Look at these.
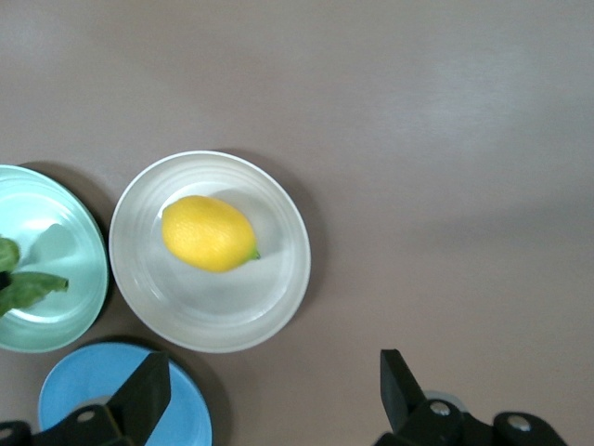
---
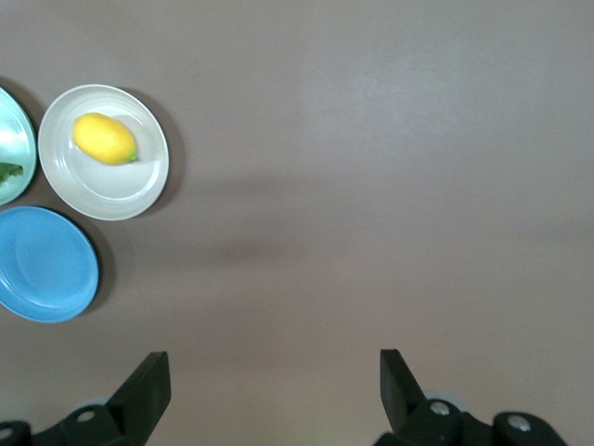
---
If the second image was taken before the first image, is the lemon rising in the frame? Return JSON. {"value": "no"}
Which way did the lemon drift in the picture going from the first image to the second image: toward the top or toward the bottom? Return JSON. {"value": "toward the top"}
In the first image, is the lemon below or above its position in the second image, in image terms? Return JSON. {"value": "below"}
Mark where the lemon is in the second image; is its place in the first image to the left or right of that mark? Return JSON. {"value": "right"}
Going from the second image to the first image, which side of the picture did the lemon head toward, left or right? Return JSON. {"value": "right"}
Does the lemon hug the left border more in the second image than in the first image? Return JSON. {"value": "yes"}
